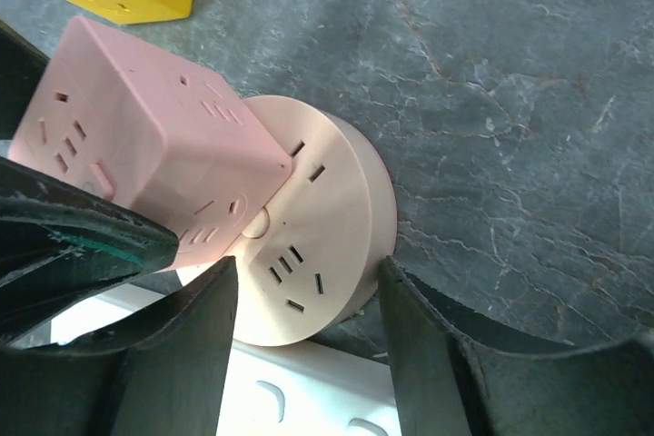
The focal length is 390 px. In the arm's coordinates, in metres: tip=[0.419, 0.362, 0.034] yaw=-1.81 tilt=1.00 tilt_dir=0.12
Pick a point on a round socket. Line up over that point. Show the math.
Round socket: at (328, 236)
Where the gripper would land: (307, 263)
Offset right in the image: about 0.011 m
Offset up in the image: about 0.011 m
Image right, in the arm's axes = (cos(yaw), sin(yaw)) = (cos(-1.81), sin(-1.81)) = (-0.237, -0.972)
Image up, in the arm's axes = (-sin(yaw), cos(yaw)) = (0.972, -0.237)
Move = offset right * image right + offset up * image up = 0.011 * (-0.237, -0.972) + 0.011 * (0.972, -0.237) = (0.008, -0.013) m
Goal = tip + move = (0.419, 0.362) + (0.008, -0.013) = (0.427, 0.349) m
Distance to move = sqrt(0.008^2 + (-0.013)^2) = 0.015 m
Lined up before moving (within 0.02 m)? 0.015 < 0.02, so yes
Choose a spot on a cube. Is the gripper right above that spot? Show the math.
Cube: at (146, 155)
Where the gripper would land: (307, 263)
Offset right in the image: about -0.010 m
Offset up in the image: about 0.032 m
Image right, in the arm's axes = (cos(yaw), sin(yaw)) = (cos(-1.81), sin(-1.81)) = (-0.237, -0.972)
Image up, in the arm's axes = (-sin(yaw), cos(yaw)) = (0.972, -0.237)
Move = offset right * image right + offset up * image up = -0.010 * (-0.237, -0.972) + 0.032 * (0.972, -0.237) = (0.033, 0.002) m
Goal = tip + move = (0.419, 0.362) + (0.033, 0.002) = (0.452, 0.364) m
Distance to move = sqrt(0.033^2 + 0.002^2) = 0.033 m
Lined up (within 0.02 m)? 0.033 >= 0.02, so no
